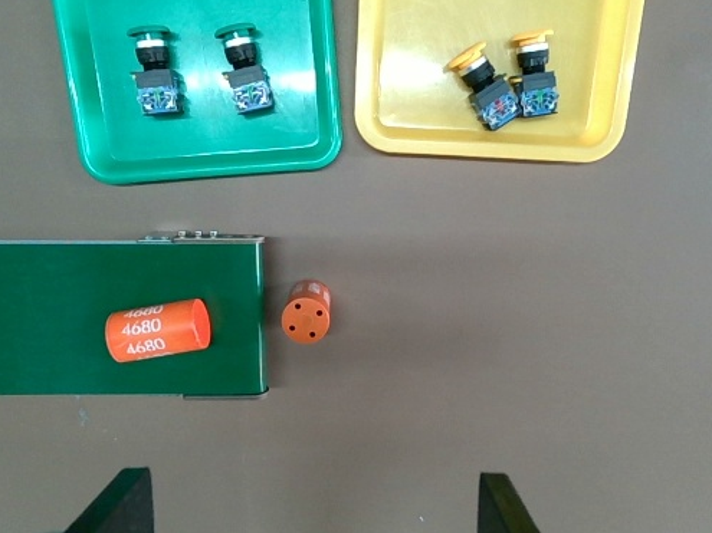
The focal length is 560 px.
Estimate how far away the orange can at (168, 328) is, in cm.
50.1
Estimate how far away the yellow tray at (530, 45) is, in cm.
53.4
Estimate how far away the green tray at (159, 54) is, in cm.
52.4
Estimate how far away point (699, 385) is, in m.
0.636
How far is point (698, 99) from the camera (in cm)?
56.2
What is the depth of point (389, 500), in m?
0.660
